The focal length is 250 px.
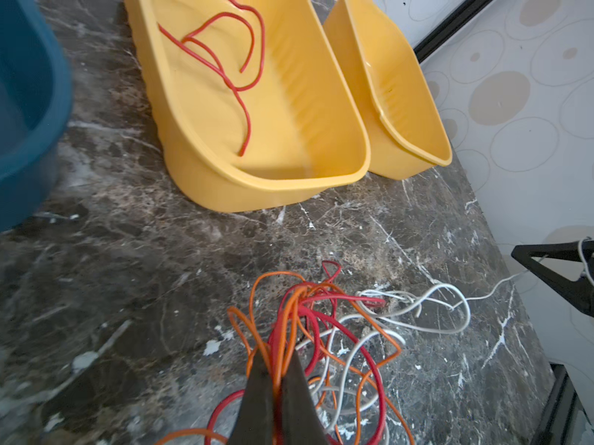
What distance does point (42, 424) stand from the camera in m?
0.097

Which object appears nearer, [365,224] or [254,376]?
[254,376]

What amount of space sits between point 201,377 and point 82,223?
106mm

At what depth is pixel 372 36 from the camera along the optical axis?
40.5 centimetres

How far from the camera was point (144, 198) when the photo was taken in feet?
0.500

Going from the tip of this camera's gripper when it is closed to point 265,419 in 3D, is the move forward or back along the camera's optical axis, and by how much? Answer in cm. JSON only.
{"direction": "back", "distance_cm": 3.0}

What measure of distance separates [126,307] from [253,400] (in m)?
0.102

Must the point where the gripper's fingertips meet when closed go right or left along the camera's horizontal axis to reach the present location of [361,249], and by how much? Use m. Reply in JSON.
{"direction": "right", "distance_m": 0.076}

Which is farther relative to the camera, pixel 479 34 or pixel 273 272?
pixel 479 34

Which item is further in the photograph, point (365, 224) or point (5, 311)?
point (365, 224)

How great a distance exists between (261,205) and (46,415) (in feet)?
0.480

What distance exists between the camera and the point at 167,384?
0.129m

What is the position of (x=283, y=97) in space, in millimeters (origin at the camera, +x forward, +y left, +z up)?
(264, 15, 124)

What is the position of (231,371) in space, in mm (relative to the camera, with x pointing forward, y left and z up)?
(152, 41, -86)

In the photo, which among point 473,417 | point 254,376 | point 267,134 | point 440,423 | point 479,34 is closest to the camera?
point 254,376

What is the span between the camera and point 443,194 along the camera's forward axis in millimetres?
464

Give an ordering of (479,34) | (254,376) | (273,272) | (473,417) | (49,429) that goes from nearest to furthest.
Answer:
1. (254,376)
2. (49,429)
3. (273,272)
4. (473,417)
5. (479,34)

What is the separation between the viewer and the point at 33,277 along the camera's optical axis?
0.109 m

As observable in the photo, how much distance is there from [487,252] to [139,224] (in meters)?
0.566

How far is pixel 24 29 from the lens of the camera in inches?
3.49

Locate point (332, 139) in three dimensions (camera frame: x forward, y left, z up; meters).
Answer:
(0.236, -0.031, 0.073)

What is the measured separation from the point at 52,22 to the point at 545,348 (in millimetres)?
851

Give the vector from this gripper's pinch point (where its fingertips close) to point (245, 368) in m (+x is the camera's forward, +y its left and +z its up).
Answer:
(0.064, 0.024, -0.037)

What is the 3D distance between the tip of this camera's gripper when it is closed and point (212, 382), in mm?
74

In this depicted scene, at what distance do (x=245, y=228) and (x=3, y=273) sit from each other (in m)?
0.131

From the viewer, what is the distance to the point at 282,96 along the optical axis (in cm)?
26.4

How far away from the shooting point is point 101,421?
10.9 cm
